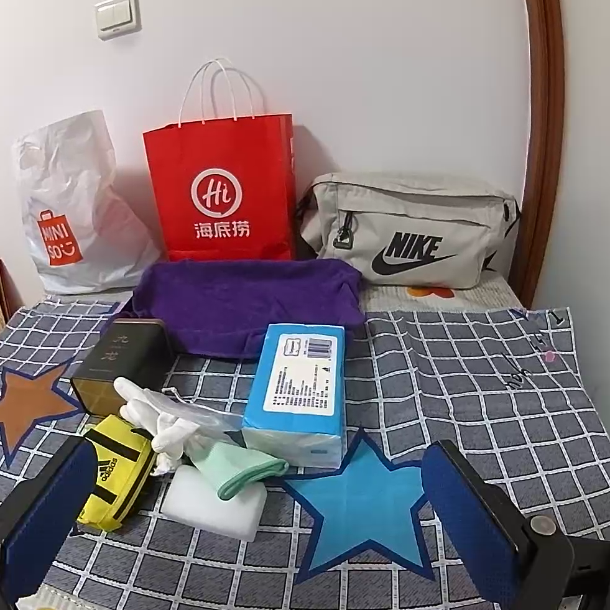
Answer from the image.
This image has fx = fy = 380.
measured distance the blue tissue pack at pixel x=295, y=411 to the purple towel at pixel x=216, y=307 ... 28.7 centimeters
the white foam block camera distance ... 29.5 centimeters
the blue tissue pack aperture needed ... 8.9 centimeters
closer: the blue tissue pack or the purple towel ... the blue tissue pack
